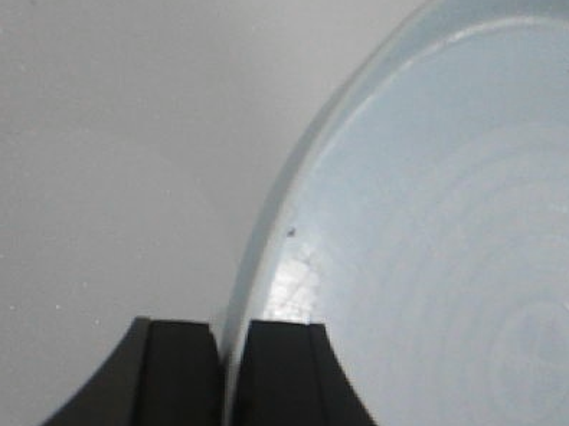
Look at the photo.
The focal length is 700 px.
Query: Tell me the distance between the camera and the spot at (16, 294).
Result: 21.0 centimetres
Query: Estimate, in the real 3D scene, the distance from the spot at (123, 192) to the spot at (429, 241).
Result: 11.7 centimetres
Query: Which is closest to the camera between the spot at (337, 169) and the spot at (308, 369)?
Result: The spot at (308, 369)
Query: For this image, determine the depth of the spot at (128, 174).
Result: 23.4 centimetres
